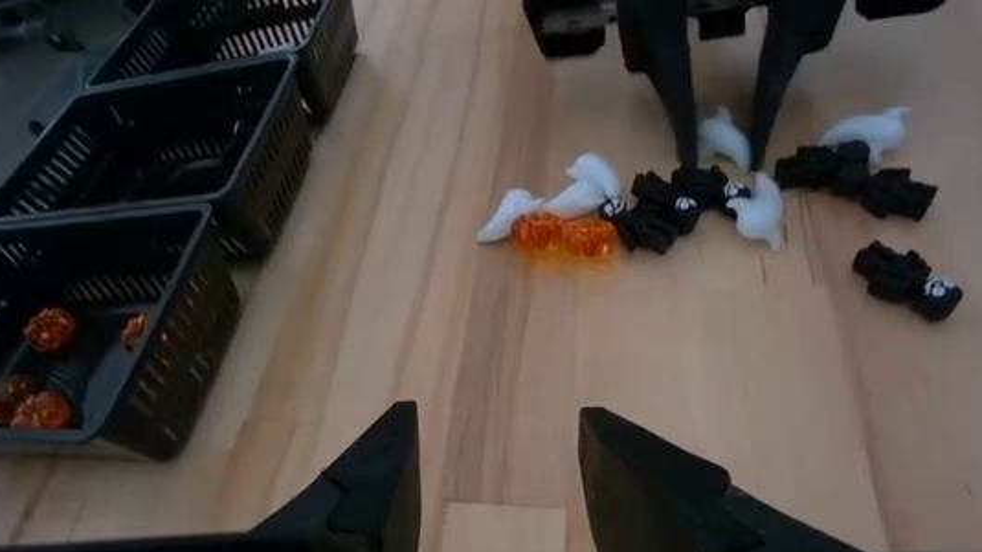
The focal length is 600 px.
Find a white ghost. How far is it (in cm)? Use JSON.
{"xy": [722, 138], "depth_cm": 25.9}
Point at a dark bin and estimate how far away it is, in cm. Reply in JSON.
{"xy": [188, 35], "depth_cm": 41.9}
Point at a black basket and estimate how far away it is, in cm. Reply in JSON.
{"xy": [114, 266], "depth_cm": 28.5}
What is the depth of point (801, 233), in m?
0.232
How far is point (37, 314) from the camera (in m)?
0.313
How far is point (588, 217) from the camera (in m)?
0.260
